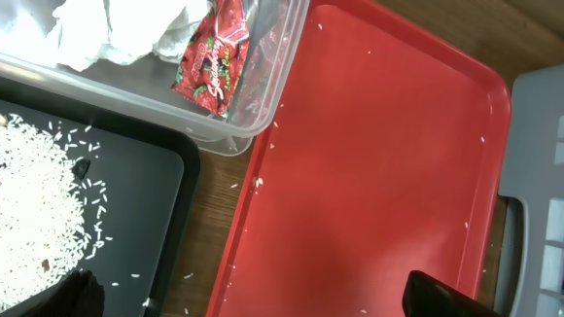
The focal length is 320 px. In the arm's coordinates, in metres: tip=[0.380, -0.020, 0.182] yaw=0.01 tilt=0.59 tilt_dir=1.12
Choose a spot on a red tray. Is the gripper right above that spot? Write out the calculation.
Red tray: at (376, 159)
Spot straight below the gripper: (190, 228)
Error right in the image ≈ 0.195 m
Error up in the image ≈ 0.070 m
Image right, in the arm's axes = (cos(yaw), sin(yaw)) = (cos(0.01), sin(0.01)) = (1.000, 0.010)
Image up, in the arm's axes = (-sin(yaw), cos(yaw)) = (-0.010, 1.000)
Move = error right * image right + error up * image up = 0.195 * (1.000, 0.010) + 0.070 * (-0.010, 1.000) = (0.194, 0.072) m
New position = tip + move = (0.380, -0.020) + (0.194, 0.072) = (0.574, 0.052) m
Length of the move = sqrt(0.194^2 + 0.072^2) = 0.207 m
Lined up (within 0.02 m)? 0.207 >= 0.02, so no
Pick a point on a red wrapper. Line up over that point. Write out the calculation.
Red wrapper: at (215, 53)
Spot straight below the gripper: (190, 228)
Error right in the image ≈ 0.016 m
Error up in the image ≈ 0.151 m
Image right, in the arm's axes = (cos(yaw), sin(yaw)) = (cos(0.01), sin(0.01)) = (1.000, 0.010)
Image up, in the arm's axes = (-sin(yaw), cos(yaw)) = (-0.010, 1.000)
Move = error right * image right + error up * image up = 0.016 * (1.000, 0.010) + 0.151 * (-0.010, 1.000) = (0.014, 0.151) m
New position = tip + move = (0.380, -0.020) + (0.014, 0.151) = (0.394, 0.131) m
Length of the move = sqrt(0.014^2 + 0.151^2) = 0.152 m
Lined up already (within 0.02 m)? 0.152 >= 0.02, so no
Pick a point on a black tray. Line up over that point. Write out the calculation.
Black tray: at (148, 164)
Spot straight below the gripper: (190, 228)
Error right in the image ≈ -0.036 m
Error up in the image ≈ 0.054 m
Image right, in the arm's axes = (cos(yaw), sin(yaw)) = (cos(0.01), sin(0.01)) = (1.000, 0.010)
Image up, in the arm's axes = (-sin(yaw), cos(yaw)) = (-0.010, 1.000)
Move = error right * image right + error up * image up = -0.036 * (1.000, 0.010) + 0.054 * (-0.010, 1.000) = (-0.037, 0.054) m
New position = tip + move = (0.380, -0.020) + (-0.037, 0.054) = (0.343, 0.034) m
Length of the move = sqrt((-0.037)^2 + 0.054^2) = 0.065 m
Lined up already (within 0.02 m)? 0.065 >= 0.02, so no
